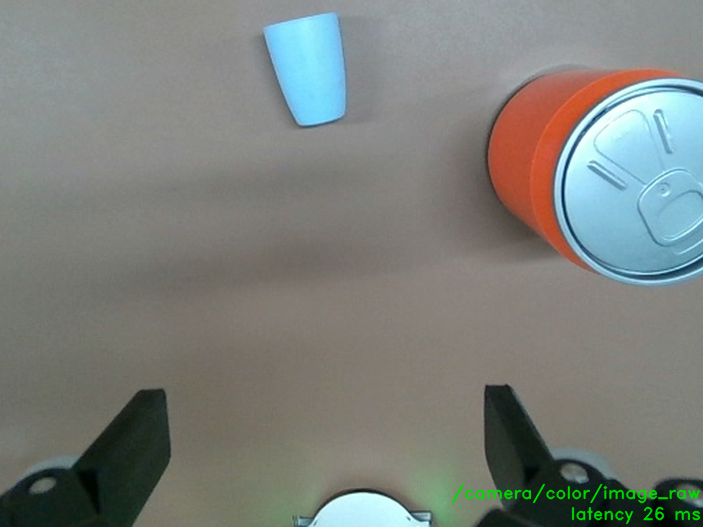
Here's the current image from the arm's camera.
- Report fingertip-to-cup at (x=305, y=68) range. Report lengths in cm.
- 42 cm.
